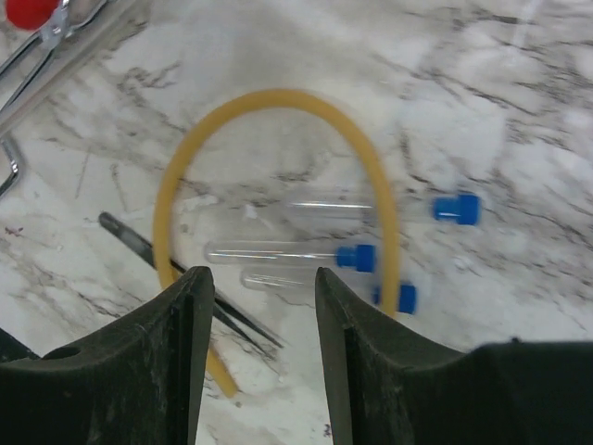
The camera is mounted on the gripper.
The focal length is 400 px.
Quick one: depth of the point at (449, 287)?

7.4 in

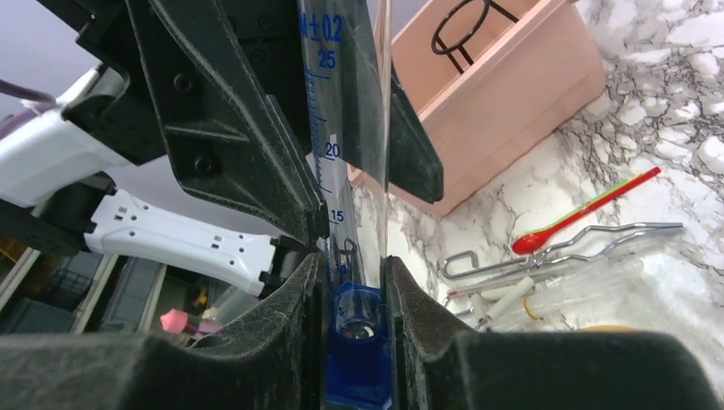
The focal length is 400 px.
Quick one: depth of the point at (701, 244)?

11.3 in

